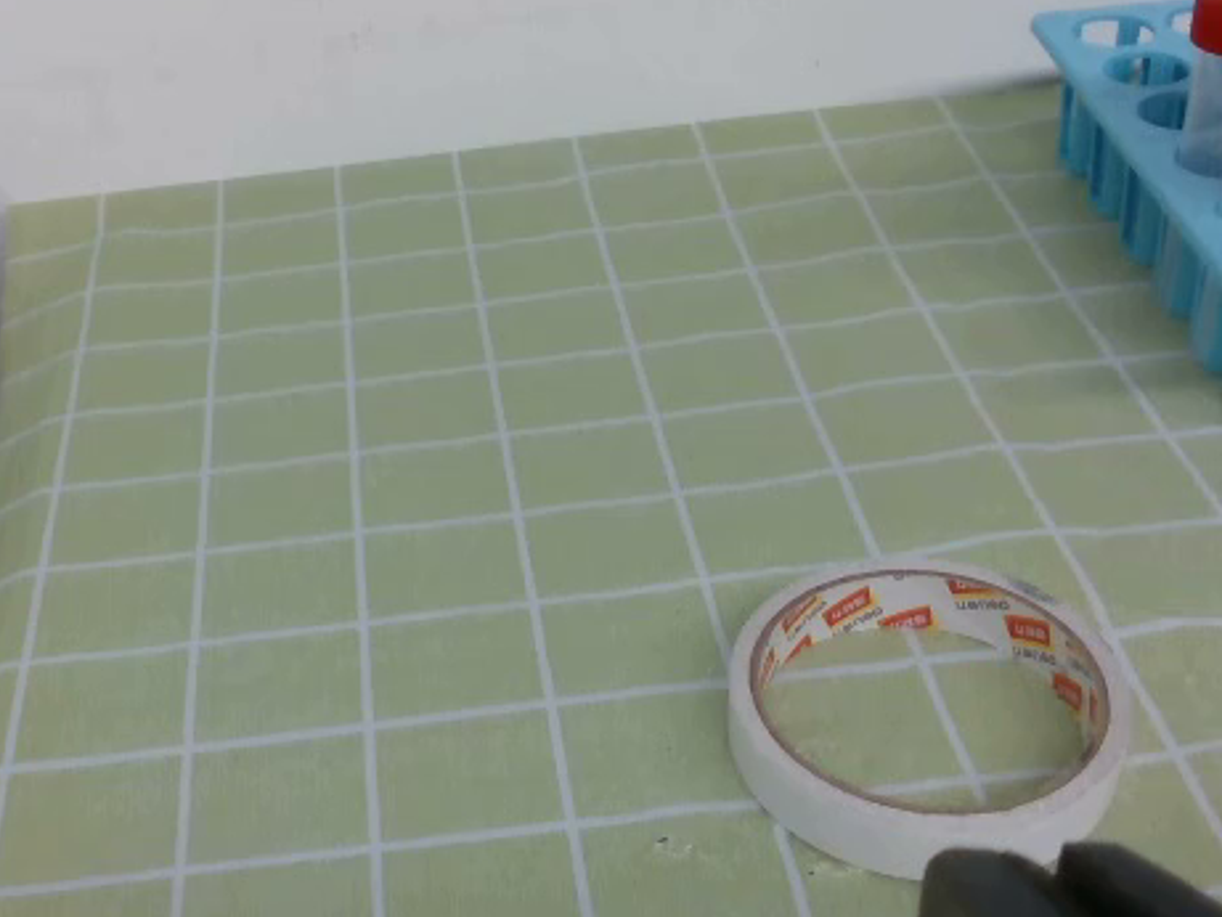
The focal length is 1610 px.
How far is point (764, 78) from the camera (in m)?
0.69
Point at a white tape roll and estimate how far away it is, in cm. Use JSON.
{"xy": [891, 838], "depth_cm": 37.5}
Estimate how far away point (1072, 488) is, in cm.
49.0
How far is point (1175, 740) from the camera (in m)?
0.41
